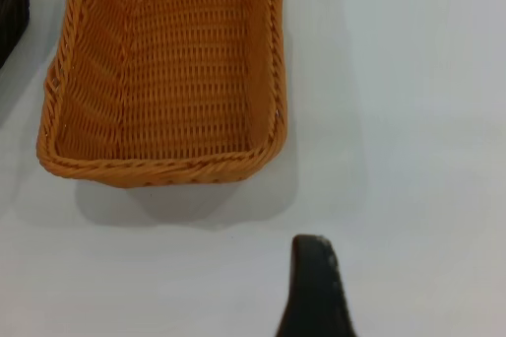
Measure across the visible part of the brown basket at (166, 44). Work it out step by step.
Real size ≈ 19.4 cm
Opposite edges: (61, 35), (284, 52)
Size in the image = √((284 − 61)² + (52 − 35)²) = 224 px
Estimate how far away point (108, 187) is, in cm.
52.7
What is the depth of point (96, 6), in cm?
57.4
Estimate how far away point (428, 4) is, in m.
0.59
